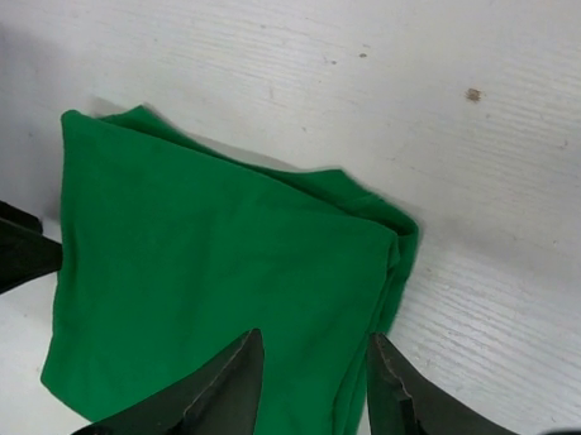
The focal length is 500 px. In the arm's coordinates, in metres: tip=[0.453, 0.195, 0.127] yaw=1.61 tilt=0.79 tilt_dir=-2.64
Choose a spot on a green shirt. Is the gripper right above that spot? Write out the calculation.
Green shirt: pixel (208, 256)
Spot straight below the gripper: (412, 284)
Offset right in the picture ~ -0.111 m
Offset up in the picture ~ 0.010 m
Picture right, in the arm's axes = (cos(yaw), sin(yaw)) = (cos(1.61), sin(1.61)) = (-0.039, 0.999)
Picture up, in the arm's axes = (-sin(yaw), cos(yaw)) = (-0.999, -0.039)
Move = offset right * picture right + offset up * picture up = -0.111 * (-0.039, 0.999) + 0.010 * (-0.999, -0.039) = (-0.006, -0.111) m
Target = tip + move = (0.453, 0.195) + (-0.006, -0.111) = (0.447, 0.084) m
Distance to move = sqrt((-0.006)**2 + (-0.111)**2) = 0.111 m
Lined up (within 0.02 m)? 0.111 >= 0.02, so no
